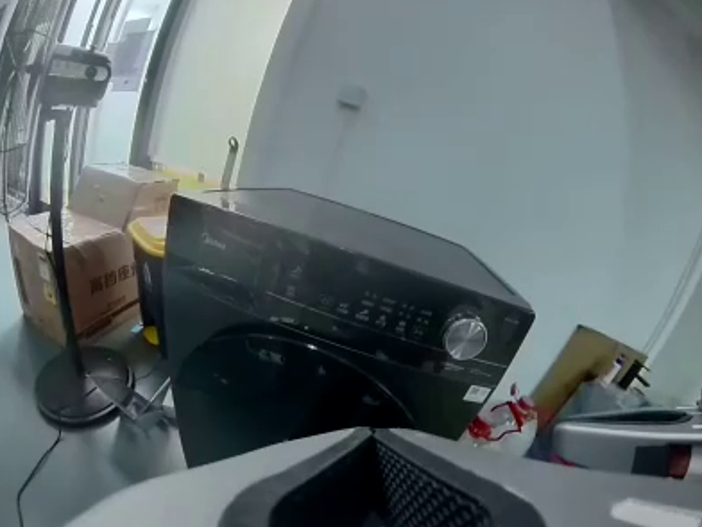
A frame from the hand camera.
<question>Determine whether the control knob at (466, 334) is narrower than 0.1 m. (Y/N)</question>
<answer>Y.</answer>
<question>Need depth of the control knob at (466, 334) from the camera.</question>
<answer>Around 0.347 m.</answer>
